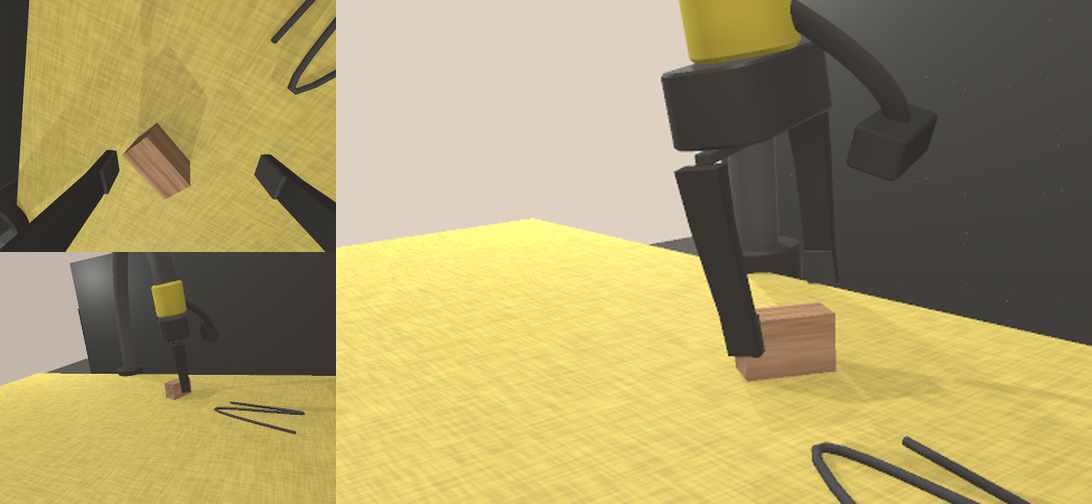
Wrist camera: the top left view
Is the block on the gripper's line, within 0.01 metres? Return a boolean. false
